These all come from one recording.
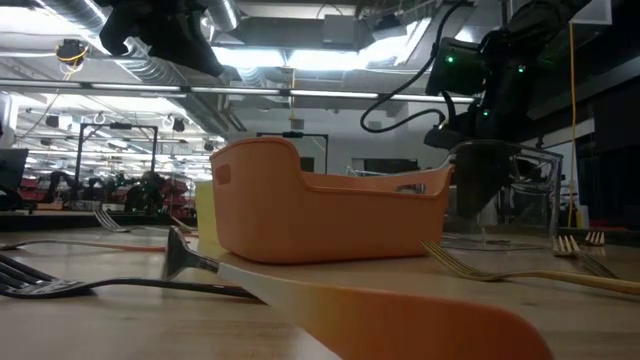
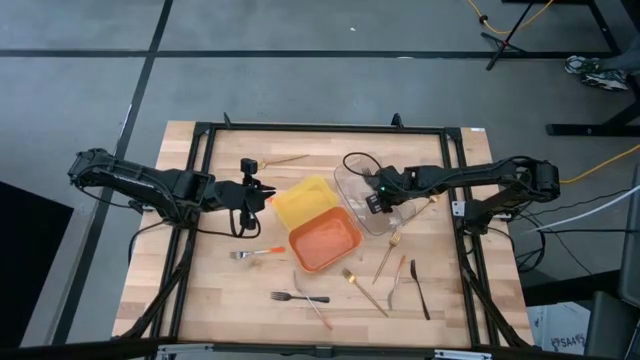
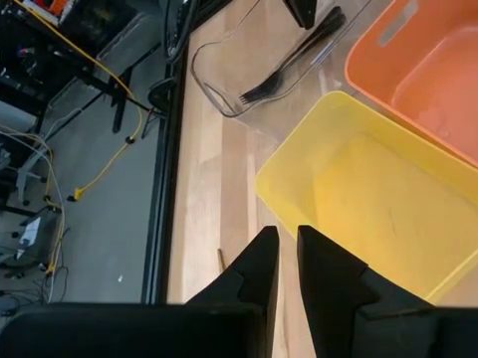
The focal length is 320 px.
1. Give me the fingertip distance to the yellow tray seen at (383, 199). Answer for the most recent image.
22.8 centimeters
